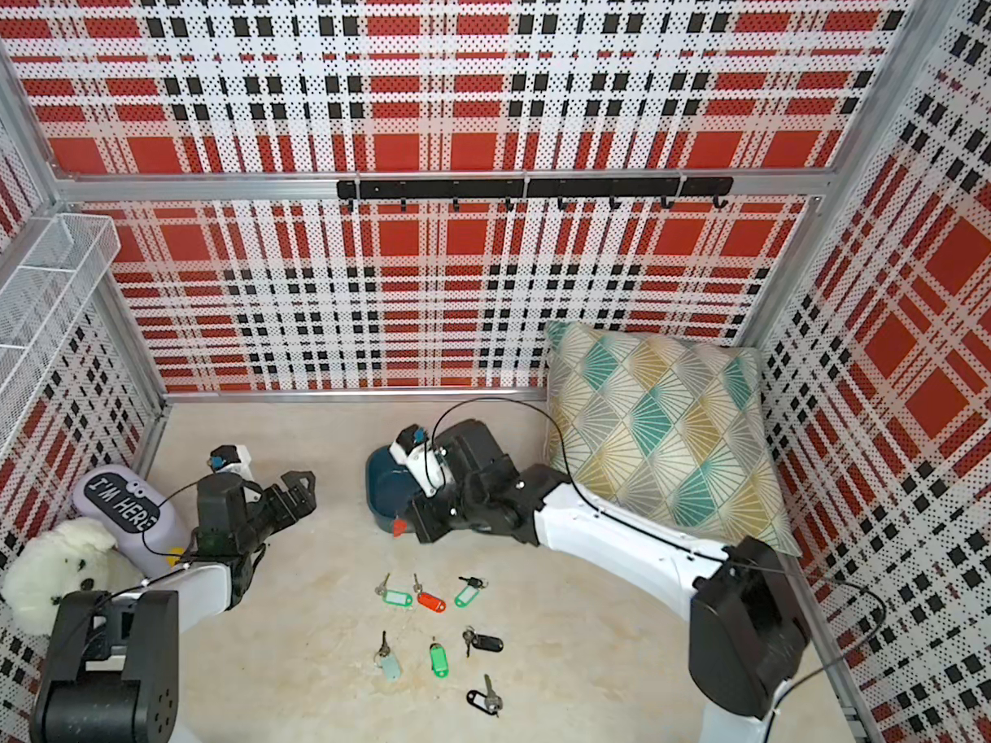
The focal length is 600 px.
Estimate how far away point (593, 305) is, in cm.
113.3
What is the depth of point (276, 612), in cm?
93.6
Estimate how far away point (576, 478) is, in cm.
96.1
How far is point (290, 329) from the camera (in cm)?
117.7
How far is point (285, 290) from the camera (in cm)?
110.0
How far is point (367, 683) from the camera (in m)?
0.865
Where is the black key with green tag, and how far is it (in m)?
(467, 594), 0.954 m
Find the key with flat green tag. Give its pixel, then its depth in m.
(402, 599), 0.948 m
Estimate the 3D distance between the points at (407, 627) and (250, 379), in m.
0.640
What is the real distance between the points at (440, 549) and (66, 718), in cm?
64.5
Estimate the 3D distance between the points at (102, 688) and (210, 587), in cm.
18.4
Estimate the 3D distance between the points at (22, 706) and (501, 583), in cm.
72.6
